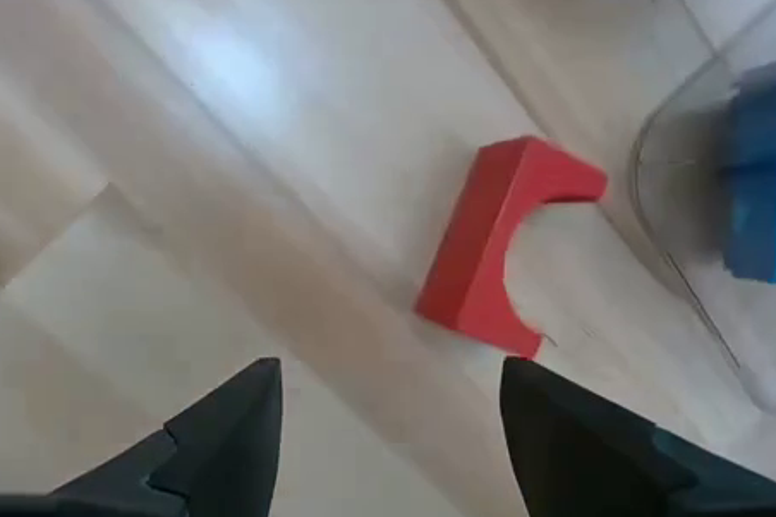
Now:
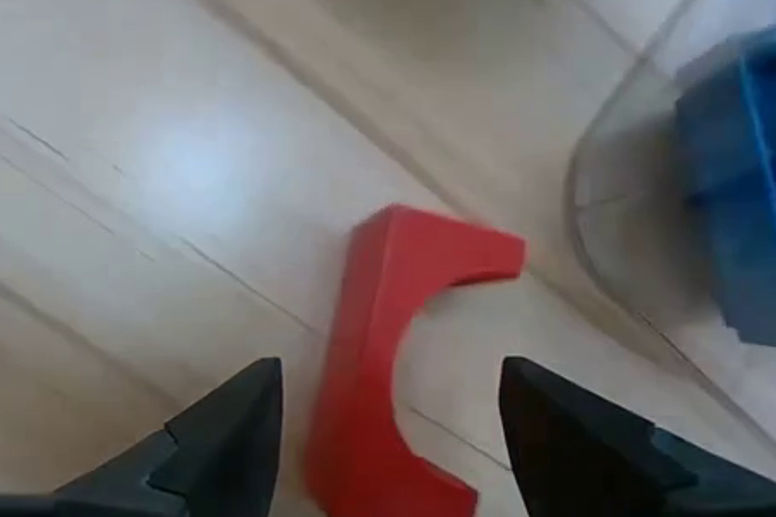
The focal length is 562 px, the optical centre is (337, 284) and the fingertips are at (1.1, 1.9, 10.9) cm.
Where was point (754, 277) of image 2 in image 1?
[753, 234]
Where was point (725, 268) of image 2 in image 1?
[735, 224]
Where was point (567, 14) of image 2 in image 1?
[669, 10]
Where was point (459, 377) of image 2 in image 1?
[536, 270]
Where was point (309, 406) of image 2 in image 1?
[427, 268]
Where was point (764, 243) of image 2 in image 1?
[767, 209]
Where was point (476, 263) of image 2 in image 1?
[572, 188]
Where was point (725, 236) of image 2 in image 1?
[741, 200]
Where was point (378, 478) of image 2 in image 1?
[485, 313]
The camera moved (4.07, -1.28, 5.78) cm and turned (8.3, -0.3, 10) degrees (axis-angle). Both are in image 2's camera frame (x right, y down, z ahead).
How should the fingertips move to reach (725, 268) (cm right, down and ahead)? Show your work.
Match in image 1: (735, 224)
Lens distortion: small
Without the rotation = (735, 224) rotated by (-8.3, 0.3, -10) degrees = (725, 237)
Shift in y = 237 - 268 = -31 px
Pixels from centre = 237 - 284 = -47 px
Depth = (focal length · move down - pixels from centre · move ahead) / shift = (562 · (-1.28) - (-47) · 5.78) / (-31) = (-719.36 - (-271.66)) / (-31) = -447.7 / (-31) = 14.4 cm
Right of the camera ≈ 10.1 cm
Down from the camera ≈ -0.4 cm
Offset = (right, down, depth) - fingertips = (10.1, -0.4, 14.4) - (1.1, 1.9, 10.9) = (9.0, -2.3, 3.5) cm
Between the fingers? no
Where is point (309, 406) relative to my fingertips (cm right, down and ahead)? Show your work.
Match in image 1: (427, 268)
Lens distortion: small
Without the rotation = (427, 268) rotated by (-8.3, 0.3, -10) degrees = (433, 334)
Shift in x = 433 - 309 = 124 px
Pixels from centre = 433 - 337 = 96 px
Depth = (focal length · move right - pixels from centre · move ahead) / shift = (562 · 4.07 - 96 · 5.78) / 124 = (2287.34 - 554.88) / 124 = 1732.46 / 124 = 14.0 cm
Right of the camera = (x - centre x) · depth / focal length = (309 - 337) · 14.0 / 562 = -0.7 cm
Down from the camera = (y - centre y) · depth / focal length = (406 - 284) · 14.0 / 562 = 3.0 cm
Offset = (right, down, depth) - fingertips = (-0.7, 3.0, 14.0) - (1.1, 1.9, 10.9) = (-1.8, 1.1, 3.1) cm
Between the fingers? no
